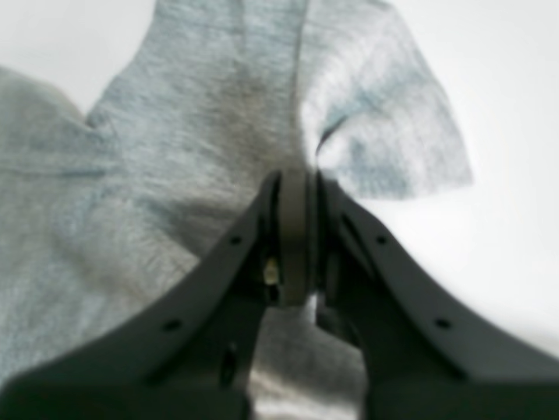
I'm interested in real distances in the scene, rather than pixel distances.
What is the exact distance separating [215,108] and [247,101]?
0.044 feet

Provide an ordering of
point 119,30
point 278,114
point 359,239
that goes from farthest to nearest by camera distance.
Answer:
1. point 119,30
2. point 278,114
3. point 359,239

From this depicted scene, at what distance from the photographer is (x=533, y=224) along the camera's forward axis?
0.283 feet

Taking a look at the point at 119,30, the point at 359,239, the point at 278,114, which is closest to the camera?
the point at 359,239

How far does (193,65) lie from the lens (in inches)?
5.21

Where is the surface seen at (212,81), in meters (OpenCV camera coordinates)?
(-0.026, -0.051, 0.129)

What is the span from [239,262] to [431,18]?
0.10 metres

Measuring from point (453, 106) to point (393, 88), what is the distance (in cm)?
2.0

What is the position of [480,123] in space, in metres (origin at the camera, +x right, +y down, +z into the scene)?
(0.064, -0.027, 0.095)

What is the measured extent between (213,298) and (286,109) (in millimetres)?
77

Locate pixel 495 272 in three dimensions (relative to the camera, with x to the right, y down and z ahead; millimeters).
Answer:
(64, 18, 88)

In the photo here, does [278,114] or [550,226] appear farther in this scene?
[278,114]

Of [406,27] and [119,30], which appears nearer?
[406,27]

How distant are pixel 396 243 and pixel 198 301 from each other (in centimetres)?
4.7

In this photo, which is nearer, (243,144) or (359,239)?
(359,239)

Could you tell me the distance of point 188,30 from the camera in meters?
0.13

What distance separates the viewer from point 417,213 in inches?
3.78

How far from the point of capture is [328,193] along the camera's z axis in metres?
0.10

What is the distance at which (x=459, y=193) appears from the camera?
0.311 feet

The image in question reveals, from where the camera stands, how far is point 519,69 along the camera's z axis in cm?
9.3

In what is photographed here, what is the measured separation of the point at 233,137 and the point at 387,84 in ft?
0.19

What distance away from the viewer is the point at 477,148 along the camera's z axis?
0.10 metres

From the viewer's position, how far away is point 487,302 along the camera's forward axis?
0.09m
